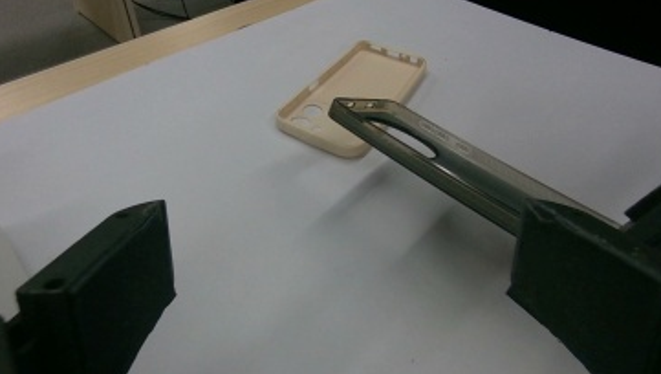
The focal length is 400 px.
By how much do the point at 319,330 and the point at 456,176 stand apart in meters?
0.119

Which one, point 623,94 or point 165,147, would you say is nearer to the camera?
point 165,147

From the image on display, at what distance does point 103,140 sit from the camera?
12.28 inches

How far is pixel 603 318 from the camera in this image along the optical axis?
0.246 ft

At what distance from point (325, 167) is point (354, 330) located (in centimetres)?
13.1

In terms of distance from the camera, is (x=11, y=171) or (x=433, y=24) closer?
(x=11, y=171)

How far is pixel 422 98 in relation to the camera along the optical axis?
15.11 inches

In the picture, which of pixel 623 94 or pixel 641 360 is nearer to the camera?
pixel 641 360

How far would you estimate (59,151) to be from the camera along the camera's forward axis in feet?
0.982

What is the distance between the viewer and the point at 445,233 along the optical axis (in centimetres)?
27.5

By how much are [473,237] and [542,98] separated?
0.202 metres

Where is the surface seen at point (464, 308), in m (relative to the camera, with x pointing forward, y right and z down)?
(0.238, 0.079, 0.072)

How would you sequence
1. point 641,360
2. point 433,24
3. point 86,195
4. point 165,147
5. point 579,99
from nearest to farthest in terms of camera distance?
point 641,360
point 86,195
point 165,147
point 579,99
point 433,24

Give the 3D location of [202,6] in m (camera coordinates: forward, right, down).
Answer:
(1.887, -0.620, -0.871)

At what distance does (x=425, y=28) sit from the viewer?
0.481 m

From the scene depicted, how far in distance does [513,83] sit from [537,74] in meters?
0.035

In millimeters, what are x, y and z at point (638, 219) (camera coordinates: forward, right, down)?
(200, 150, 16)

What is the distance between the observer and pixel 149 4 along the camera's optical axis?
6.139 ft

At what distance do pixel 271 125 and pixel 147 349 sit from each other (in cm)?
20.0

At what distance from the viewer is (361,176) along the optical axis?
0.306m

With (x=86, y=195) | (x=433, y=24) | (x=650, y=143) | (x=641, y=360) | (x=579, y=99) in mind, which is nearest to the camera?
(x=641, y=360)

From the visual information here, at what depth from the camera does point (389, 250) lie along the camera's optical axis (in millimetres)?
263

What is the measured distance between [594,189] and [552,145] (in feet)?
0.169
